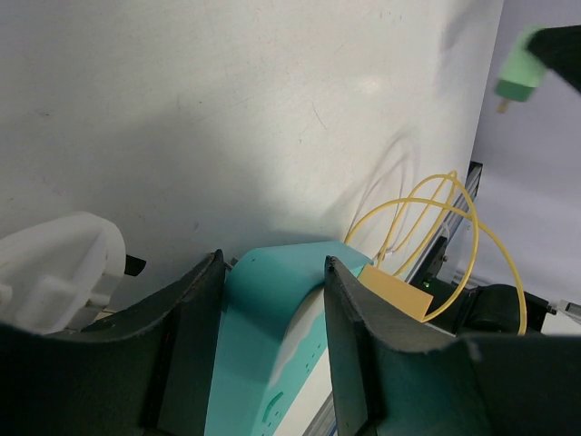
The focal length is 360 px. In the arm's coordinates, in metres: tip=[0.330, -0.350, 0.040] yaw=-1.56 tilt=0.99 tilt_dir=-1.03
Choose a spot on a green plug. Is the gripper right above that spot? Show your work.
Green plug: at (523, 72)
Spot straight below the gripper: (275, 262)
Offset right in the picture: about 0.223 m
Offset up in the picture: about 0.068 m
Picture right, in the arm's axes = (cos(yaw), sin(yaw)) = (cos(-1.56), sin(-1.56)) = (0.011, -1.000)
Picture up, in the arm's axes = (-sin(yaw), cos(yaw)) = (1.000, 0.011)
Move = offset right * picture right + offset up * picture up = 0.223 * (0.011, -1.000) + 0.068 * (1.000, 0.011) = (0.070, -0.222) m
New position = tip + move = (0.330, -0.350) + (0.070, -0.222) = (0.400, -0.572) m
Distance to move = sqrt(0.070^2 + (-0.222)^2) = 0.233 m
Lined up (within 0.02 m)? 0.233 >= 0.02, so no
